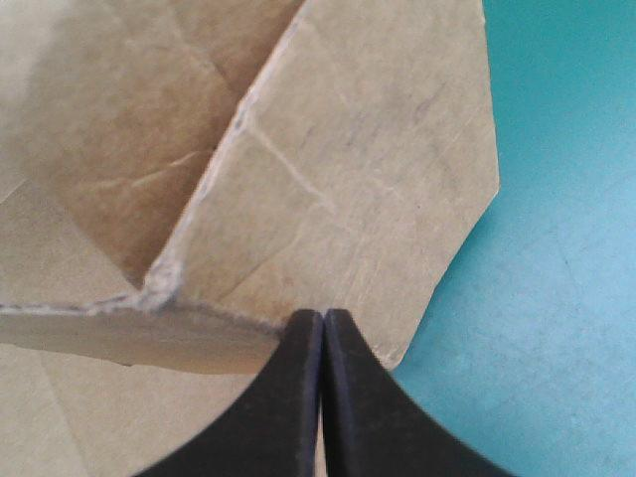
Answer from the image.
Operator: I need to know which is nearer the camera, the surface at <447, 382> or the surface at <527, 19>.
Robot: surface at <447, 382>
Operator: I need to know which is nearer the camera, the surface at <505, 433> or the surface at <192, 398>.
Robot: surface at <505, 433>
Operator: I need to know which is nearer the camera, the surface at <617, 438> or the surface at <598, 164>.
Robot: surface at <617, 438>
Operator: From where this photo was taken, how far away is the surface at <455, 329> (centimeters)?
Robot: 25.6
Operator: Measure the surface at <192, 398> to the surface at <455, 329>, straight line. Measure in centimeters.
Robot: 15.8
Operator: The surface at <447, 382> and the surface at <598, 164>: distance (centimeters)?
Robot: 13.9
